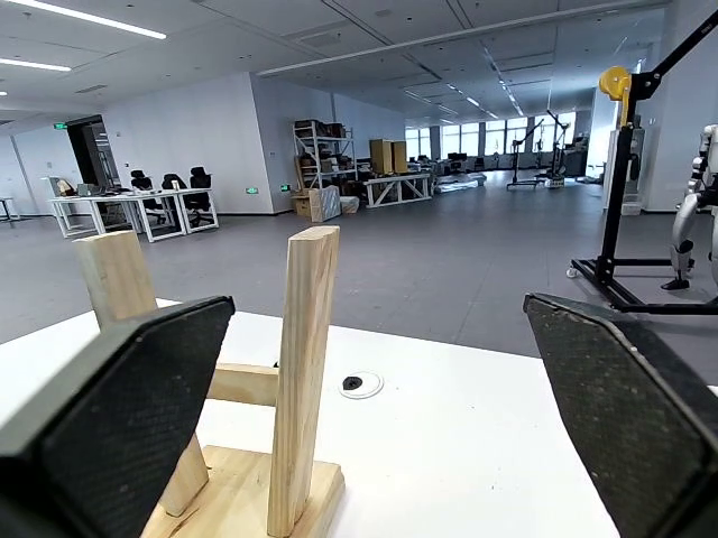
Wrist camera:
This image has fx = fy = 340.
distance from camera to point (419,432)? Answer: 36.6 centimeters.
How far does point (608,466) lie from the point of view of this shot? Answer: 6.5 centimeters.
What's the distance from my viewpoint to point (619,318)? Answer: 6.8 centimeters.
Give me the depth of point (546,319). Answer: 8.9 centimeters.
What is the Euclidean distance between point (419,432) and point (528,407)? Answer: 13.1 centimeters.
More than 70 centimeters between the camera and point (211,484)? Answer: No.
